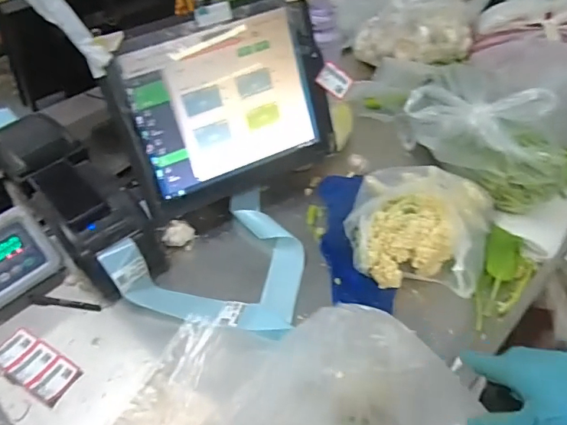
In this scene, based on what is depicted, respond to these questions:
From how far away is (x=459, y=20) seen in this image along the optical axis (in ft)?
4.175

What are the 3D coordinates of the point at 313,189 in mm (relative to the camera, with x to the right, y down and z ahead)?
(64, -49, 1062)

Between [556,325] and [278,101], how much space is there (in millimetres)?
872

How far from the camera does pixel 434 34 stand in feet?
4.127

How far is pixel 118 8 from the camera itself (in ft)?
3.356

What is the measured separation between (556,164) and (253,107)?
54.4 cm

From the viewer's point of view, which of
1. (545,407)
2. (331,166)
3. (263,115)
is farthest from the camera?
(331,166)

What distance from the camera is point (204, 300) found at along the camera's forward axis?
861 mm

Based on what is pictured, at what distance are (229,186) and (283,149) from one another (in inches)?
5.39

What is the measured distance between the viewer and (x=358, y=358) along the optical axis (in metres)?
0.591

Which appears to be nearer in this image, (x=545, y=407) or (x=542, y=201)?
(x=545, y=407)

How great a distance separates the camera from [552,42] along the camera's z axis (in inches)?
44.02

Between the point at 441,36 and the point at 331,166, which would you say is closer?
the point at 331,166

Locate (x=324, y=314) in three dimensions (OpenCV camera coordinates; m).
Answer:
(0.049, 0.121, 0.584)

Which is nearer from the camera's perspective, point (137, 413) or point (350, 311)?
point (350, 311)

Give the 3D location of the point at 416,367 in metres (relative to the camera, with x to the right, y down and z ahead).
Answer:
(0.153, 0.178, 0.569)

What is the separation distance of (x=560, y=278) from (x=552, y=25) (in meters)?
0.593

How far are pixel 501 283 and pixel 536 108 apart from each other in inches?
11.67

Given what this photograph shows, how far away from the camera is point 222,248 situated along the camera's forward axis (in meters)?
0.971

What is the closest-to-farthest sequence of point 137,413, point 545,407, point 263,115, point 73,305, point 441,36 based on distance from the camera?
point 545,407 < point 137,413 < point 73,305 < point 263,115 < point 441,36

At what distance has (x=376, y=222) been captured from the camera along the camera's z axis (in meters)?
0.833

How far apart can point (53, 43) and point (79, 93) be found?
14.6 centimetres

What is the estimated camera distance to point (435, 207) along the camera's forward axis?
2.866 ft
